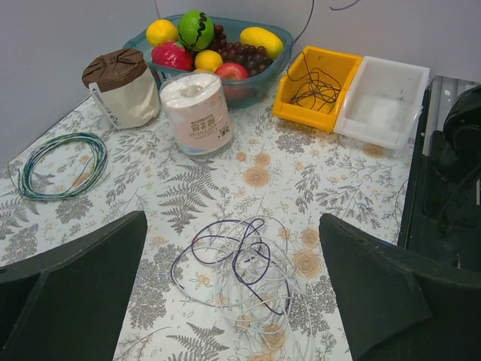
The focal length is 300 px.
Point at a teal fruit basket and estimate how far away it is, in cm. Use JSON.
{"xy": [244, 93], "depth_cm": 58.8}
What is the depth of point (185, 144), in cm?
52.7
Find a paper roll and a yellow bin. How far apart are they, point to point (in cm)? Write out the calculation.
Paper roll: at (192, 101), depth ≈ 47.2 cm
Yellow bin: at (341, 65), depth ≈ 60.9 cm
Difference in the image plane ≈ 31.1 cm
Depth difference = 60.9 - 47.2 = 13.7 cm
Total distance = sqrt(difference in the image plane^2 + depth difference^2) = sqrt(31.1^2 + 13.7^2) = 34.0 cm
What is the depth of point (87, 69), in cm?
56.1
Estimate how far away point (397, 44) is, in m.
0.64
